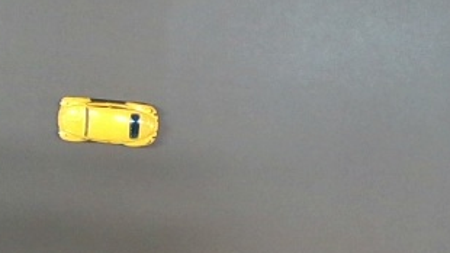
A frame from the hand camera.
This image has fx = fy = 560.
Roughly how long would you say the yellow beetle car is? Round it.
about 10 cm
Looking at the yellow beetle car, how wide is it? Round it.
about 4 cm
